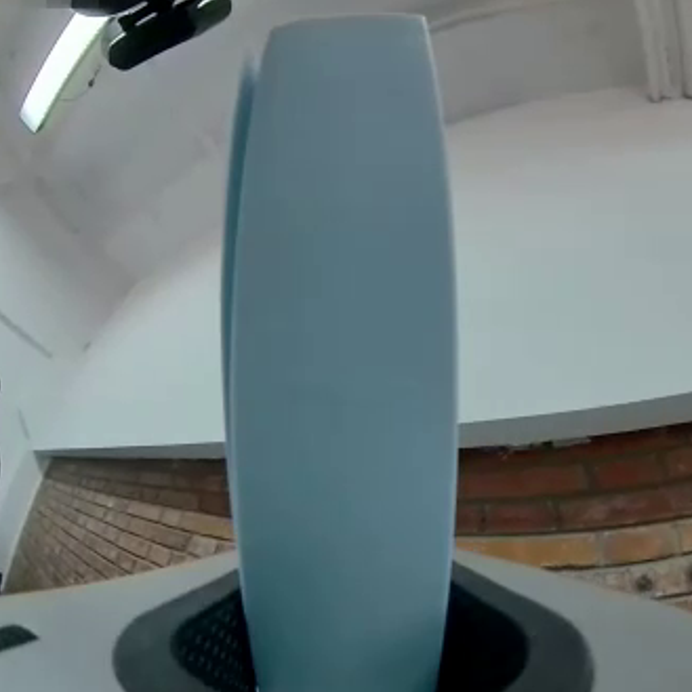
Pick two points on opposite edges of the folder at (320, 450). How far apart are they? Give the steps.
Actual span ≈ 5.0 cm
Edges: (227, 452), (454, 449)
Span in pixels = √((454 - 227)² + (452 - 449)²) = 227 px
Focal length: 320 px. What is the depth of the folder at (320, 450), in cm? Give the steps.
Depth = focal length · actual span / span in pixels = 320 · 5.0 / 227 = 7.0 cm
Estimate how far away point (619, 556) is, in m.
0.352
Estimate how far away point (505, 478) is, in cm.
49.6
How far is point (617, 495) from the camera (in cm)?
39.6
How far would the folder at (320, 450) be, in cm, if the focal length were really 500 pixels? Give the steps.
Depth = focal length · actual span / span in pixels = 500 · 5.0 / 227 = 11.0 cm
